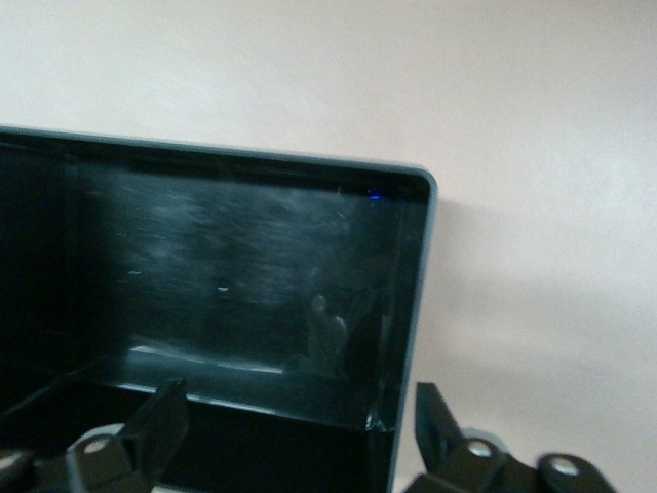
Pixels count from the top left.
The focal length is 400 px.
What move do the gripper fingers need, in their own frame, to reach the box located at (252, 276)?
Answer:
Getting the fingertips onto the box requires moving 55 mm left, 14 mm up and 181 mm forward.
